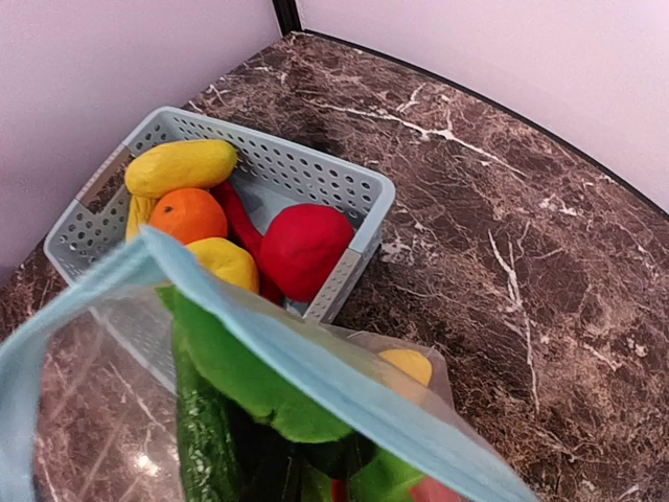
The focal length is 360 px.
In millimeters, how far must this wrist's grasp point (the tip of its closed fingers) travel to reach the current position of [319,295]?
133

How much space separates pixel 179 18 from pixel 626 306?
0.68 m

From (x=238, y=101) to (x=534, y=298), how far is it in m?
0.44

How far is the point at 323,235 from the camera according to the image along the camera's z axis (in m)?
0.26

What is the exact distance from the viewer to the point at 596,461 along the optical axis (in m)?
0.20

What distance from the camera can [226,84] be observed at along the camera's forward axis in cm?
49.9

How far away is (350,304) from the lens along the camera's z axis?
0.31 m

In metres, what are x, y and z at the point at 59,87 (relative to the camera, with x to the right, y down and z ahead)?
(-0.365, -0.226, 0.361)

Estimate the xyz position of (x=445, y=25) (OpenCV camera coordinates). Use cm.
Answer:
(15.7, -29.3, 38.3)

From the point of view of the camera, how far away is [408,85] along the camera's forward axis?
16.88 inches

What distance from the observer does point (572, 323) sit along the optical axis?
10.24 inches

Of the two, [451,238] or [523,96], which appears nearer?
[451,238]

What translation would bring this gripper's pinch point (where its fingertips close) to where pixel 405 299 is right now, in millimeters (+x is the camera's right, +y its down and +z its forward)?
(68, -11, 206)

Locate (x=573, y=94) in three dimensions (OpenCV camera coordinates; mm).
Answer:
(288, -182, 319)

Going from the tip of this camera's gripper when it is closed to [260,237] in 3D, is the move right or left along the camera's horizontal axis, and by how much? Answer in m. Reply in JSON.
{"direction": "left", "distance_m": 0.060}

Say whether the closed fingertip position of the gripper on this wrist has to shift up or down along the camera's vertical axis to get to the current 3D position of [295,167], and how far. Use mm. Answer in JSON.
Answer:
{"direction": "up", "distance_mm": 126}

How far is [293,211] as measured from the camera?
0.28 meters

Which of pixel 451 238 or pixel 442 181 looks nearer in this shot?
pixel 451 238

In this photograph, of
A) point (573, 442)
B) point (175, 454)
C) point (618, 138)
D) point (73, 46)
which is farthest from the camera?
point (73, 46)

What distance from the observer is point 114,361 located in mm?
300

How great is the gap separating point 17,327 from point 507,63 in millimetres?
726

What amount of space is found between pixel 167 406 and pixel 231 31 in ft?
1.84

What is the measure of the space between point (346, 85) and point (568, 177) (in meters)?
0.30

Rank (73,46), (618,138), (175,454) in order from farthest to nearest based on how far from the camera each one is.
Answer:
1. (73,46)
2. (618,138)
3. (175,454)

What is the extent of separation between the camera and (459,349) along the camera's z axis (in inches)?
10.68

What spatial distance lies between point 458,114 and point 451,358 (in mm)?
286

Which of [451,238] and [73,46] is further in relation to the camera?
[73,46]
